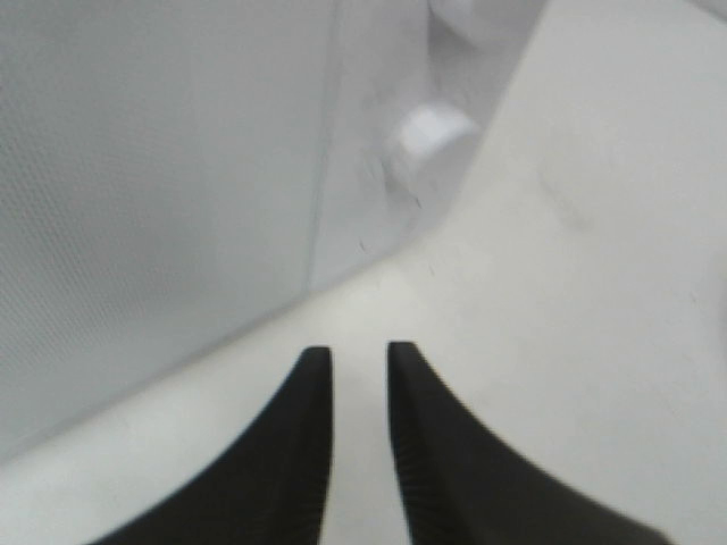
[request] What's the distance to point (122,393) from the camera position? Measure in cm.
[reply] 23.9 cm
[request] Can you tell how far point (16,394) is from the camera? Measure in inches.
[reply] 7.2 in
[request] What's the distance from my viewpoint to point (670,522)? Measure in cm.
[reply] 25.0 cm
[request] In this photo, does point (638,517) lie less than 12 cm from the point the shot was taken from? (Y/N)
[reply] N
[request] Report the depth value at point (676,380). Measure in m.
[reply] 0.291 m
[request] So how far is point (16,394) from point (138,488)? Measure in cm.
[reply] 7.4 cm
